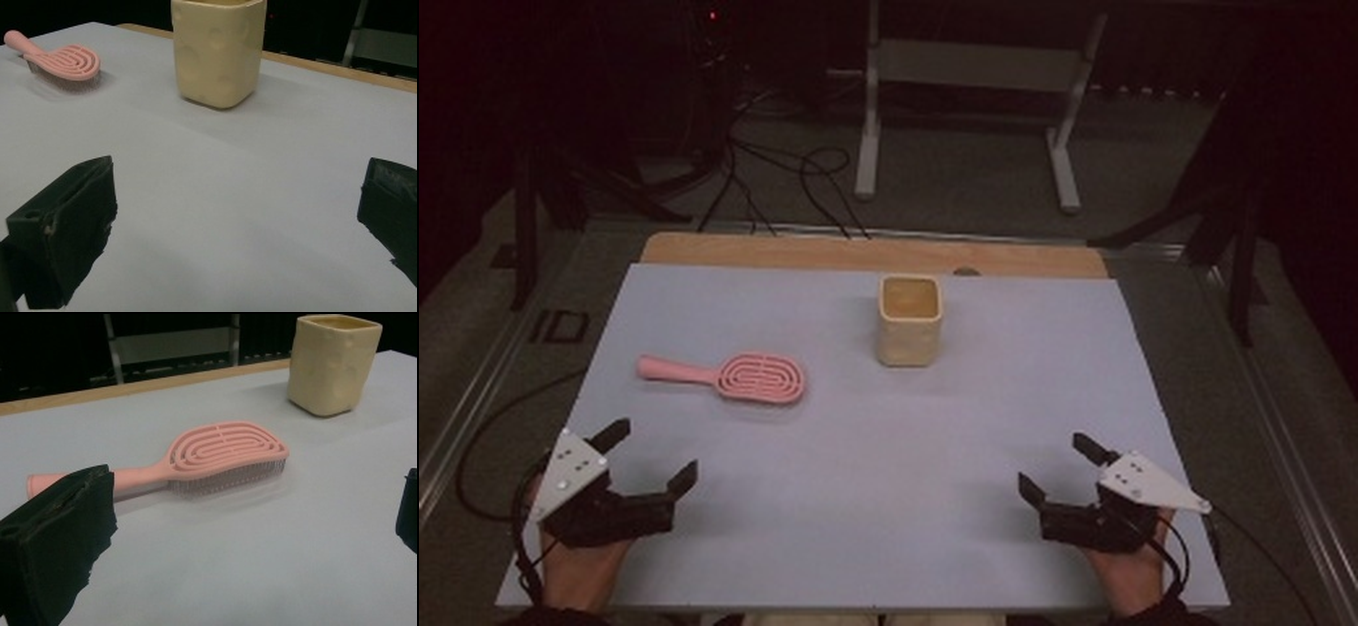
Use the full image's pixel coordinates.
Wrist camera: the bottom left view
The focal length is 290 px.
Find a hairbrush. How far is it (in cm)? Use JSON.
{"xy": [213, 458], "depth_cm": 24.9}
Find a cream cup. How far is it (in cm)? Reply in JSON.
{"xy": [333, 363], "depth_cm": 33.6}
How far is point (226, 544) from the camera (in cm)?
21.8
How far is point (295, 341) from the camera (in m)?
0.369
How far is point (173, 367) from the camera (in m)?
2.085
